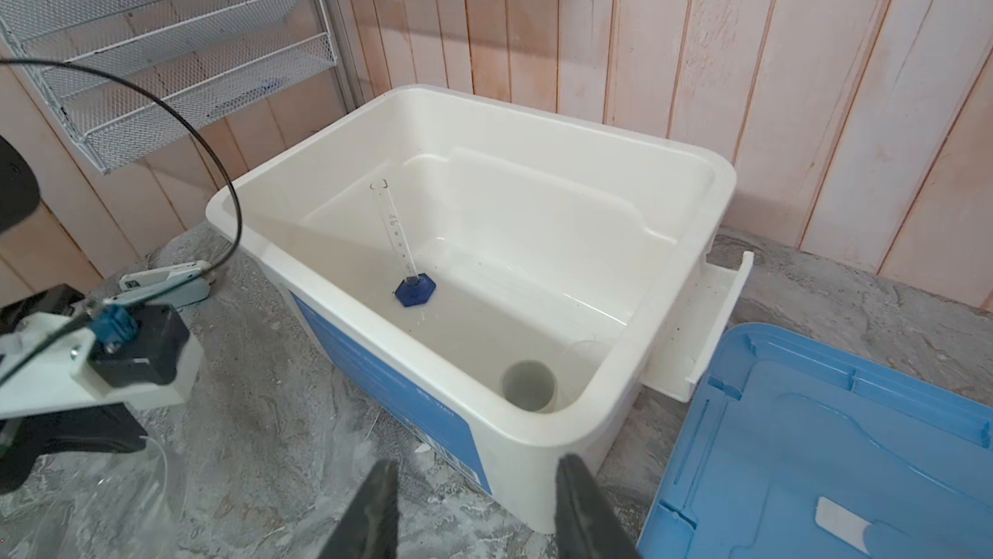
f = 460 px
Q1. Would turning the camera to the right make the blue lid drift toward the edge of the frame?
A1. no

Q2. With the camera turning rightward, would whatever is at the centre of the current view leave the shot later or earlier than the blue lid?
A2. earlier

